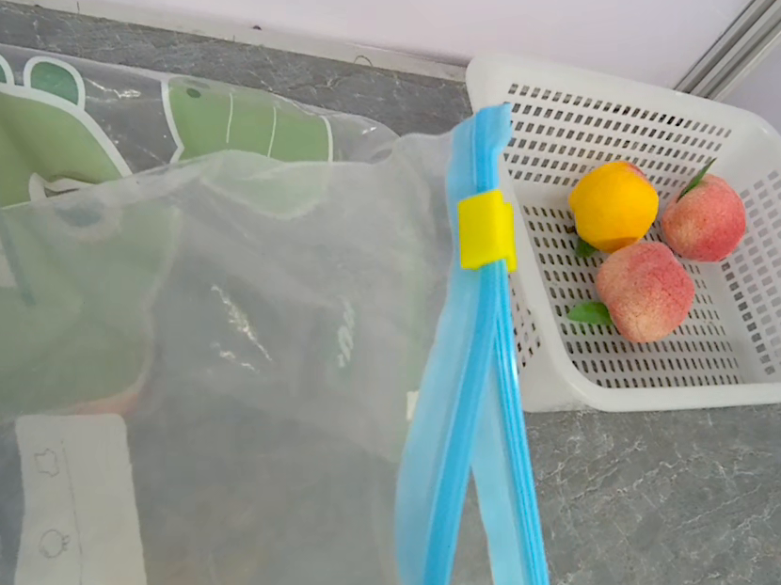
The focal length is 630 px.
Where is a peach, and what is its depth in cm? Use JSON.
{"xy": [642, 281], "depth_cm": 48.8}
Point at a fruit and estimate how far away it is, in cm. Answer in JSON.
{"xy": [610, 199], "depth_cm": 52.3}
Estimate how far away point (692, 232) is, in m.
0.582
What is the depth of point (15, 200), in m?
0.298
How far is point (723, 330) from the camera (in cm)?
59.8
